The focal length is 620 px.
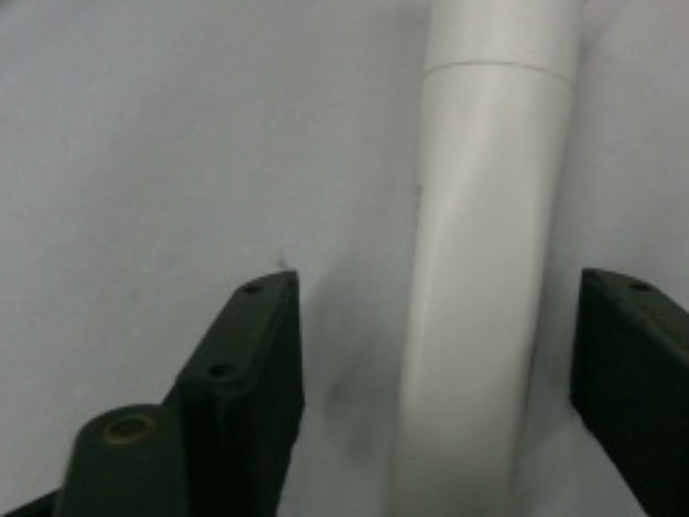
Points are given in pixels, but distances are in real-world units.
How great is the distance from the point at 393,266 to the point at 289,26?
0.164 ft

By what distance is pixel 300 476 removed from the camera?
0.369 feet

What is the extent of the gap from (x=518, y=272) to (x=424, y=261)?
1.4 centimetres

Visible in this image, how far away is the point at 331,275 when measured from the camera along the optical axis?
0.374 feet

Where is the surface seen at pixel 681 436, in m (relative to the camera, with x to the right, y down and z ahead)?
(0.038, 0.020, 0.066)

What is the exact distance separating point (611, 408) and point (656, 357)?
1.4cm

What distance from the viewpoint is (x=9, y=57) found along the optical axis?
0.418 ft

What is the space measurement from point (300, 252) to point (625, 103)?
0.213 ft

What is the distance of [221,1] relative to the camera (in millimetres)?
121

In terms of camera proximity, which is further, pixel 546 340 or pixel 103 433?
pixel 546 340

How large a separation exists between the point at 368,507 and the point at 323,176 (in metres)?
0.061

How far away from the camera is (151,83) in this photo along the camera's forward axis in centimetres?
12.2

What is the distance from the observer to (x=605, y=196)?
10.7 cm

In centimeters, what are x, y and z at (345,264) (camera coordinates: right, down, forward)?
(0.1, 0.1, 11.4)

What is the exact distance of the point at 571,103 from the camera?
0.307 feet

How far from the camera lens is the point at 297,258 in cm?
11.5

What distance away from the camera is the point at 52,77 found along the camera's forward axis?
0.412 ft

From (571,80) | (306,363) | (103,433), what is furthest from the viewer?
(306,363)

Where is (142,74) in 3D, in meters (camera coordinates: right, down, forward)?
(-0.039, -0.035, 0.123)

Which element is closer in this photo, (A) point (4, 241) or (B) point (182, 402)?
(B) point (182, 402)

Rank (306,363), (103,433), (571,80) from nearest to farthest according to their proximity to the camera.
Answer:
(103,433)
(571,80)
(306,363)

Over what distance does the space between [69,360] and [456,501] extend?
78mm

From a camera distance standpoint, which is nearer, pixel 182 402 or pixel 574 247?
pixel 182 402
